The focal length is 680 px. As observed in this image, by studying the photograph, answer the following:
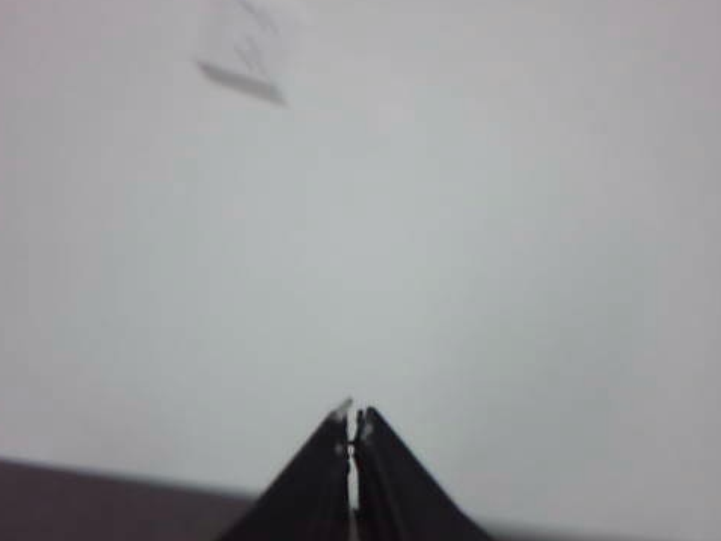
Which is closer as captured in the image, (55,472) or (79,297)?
(79,297)

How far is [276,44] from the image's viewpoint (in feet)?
2.184

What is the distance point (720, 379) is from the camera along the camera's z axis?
86.0cm

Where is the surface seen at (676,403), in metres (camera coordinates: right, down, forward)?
(0.391, 0.164, 0.856)

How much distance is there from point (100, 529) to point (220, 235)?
0.315m

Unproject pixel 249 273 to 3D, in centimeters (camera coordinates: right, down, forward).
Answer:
(-11.8, 0.3, 72.7)

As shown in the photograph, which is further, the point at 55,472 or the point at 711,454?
the point at 711,454

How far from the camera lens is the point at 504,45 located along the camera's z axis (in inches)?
27.84

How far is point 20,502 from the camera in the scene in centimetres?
68.1

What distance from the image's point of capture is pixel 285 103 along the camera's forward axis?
2.245 ft

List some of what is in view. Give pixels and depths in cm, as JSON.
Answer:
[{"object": "blurred wall socket", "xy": [249, 44], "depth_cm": 66.1}]

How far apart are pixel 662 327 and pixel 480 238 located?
26.1 centimetres

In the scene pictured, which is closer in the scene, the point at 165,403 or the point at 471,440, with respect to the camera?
the point at 165,403

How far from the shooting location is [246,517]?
0.085m

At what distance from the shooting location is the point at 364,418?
0.390 feet

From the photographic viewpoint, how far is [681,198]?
0.790 meters

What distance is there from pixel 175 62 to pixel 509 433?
57.5 cm

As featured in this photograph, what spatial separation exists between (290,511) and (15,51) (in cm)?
66.5
